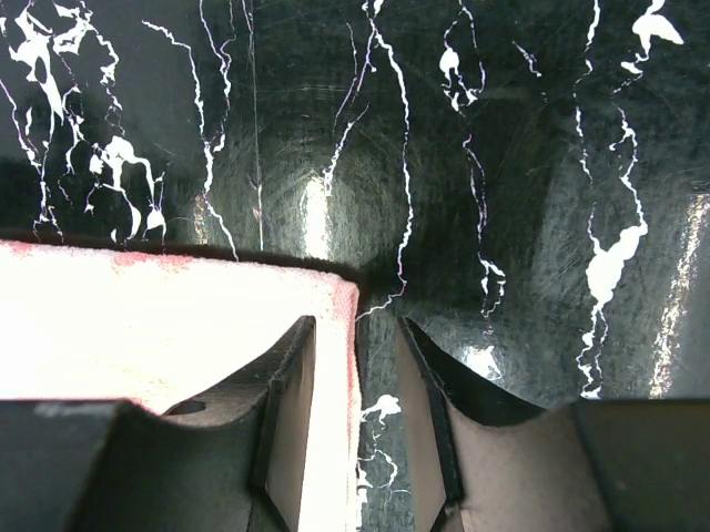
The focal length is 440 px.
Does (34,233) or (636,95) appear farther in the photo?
(34,233)

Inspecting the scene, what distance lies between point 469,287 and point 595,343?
48mm

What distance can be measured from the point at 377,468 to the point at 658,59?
0.18 meters

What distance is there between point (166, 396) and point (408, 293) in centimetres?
12.1

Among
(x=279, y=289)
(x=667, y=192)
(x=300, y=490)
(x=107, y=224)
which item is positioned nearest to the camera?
(x=300, y=490)

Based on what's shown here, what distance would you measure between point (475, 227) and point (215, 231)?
10.2 centimetres

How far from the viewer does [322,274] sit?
0.17 metres

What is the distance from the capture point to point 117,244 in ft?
0.63

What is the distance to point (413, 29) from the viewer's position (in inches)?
5.39

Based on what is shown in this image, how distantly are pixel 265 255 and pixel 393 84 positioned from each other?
80 millimetres

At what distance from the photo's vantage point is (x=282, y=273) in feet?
0.56

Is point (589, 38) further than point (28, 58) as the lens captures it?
No

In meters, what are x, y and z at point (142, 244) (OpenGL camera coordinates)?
(-0.094, 0.012, -0.188)

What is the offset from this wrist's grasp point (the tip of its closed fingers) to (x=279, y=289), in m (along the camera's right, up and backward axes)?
(-0.030, 0.012, -0.020)

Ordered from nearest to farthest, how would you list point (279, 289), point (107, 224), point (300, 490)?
point (300, 490) → point (279, 289) → point (107, 224)

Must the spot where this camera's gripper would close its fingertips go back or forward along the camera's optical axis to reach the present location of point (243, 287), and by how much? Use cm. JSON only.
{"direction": "forward", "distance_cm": 2.3}

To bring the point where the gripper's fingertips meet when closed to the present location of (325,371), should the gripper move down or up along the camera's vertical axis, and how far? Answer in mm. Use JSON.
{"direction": "down", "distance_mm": 21}

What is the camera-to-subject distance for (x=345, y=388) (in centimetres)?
17.7

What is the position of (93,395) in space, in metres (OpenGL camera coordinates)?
(-0.126, -0.059, -0.204)

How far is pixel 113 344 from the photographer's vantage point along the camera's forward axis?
191 mm

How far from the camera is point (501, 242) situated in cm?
15.0

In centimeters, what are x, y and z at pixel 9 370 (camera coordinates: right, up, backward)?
(-17.0, -4.9, -20.9)

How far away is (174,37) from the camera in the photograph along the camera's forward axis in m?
0.16

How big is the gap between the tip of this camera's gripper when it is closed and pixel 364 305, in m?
0.02

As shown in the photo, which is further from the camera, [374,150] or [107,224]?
[107,224]

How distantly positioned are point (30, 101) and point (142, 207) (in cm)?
6.5

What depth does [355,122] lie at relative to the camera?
150 mm
